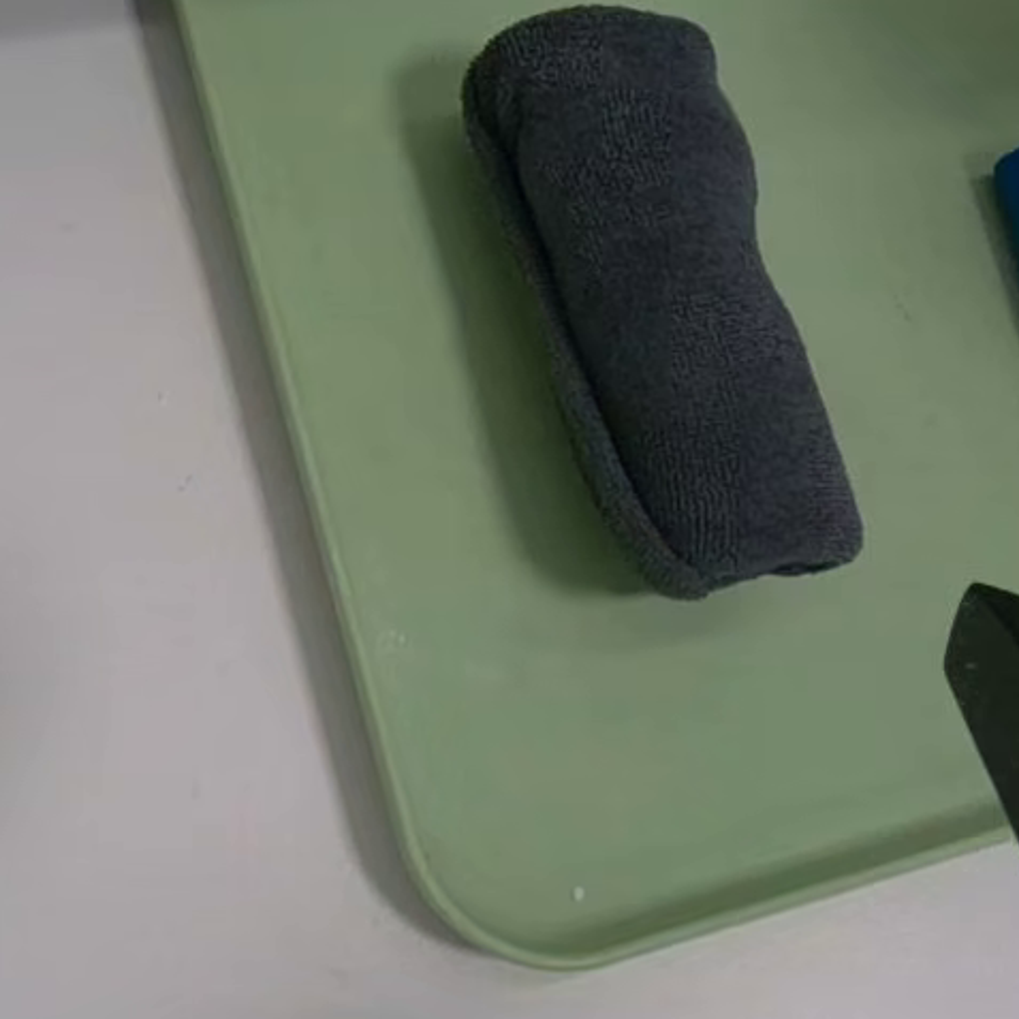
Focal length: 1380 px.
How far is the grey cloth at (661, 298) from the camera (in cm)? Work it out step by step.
Physical size ≈ 12.5 cm
Edges: (565, 11), (755, 576)
Size in pixels = √((755 - 565)² + (576 - 11)²) = 596 px
Distance from the camera = focal length · physical size / size in pixels = 1380 · 12.5 / 596 = 28.9 cm
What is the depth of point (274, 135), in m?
0.306
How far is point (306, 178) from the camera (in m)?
0.306
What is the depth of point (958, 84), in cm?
34.7
